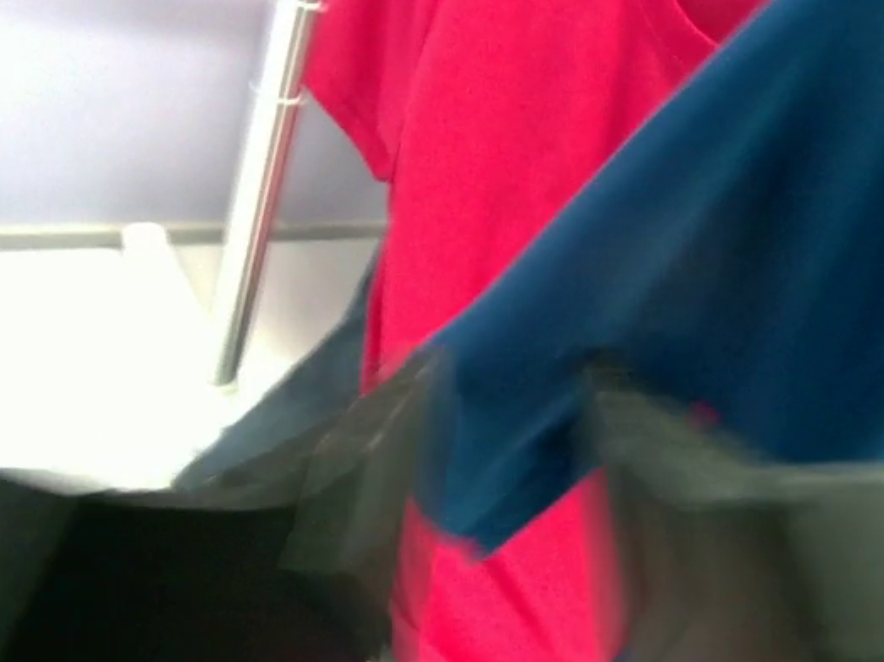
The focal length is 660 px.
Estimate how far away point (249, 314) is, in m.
0.397
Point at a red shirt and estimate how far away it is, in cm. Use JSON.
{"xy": [518, 14], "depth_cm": 38.1}
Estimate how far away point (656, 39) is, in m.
0.365
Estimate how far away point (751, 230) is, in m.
0.141
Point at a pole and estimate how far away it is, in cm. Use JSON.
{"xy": [296, 14], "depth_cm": 28.6}
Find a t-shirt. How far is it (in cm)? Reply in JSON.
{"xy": [822, 252], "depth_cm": 14.3}
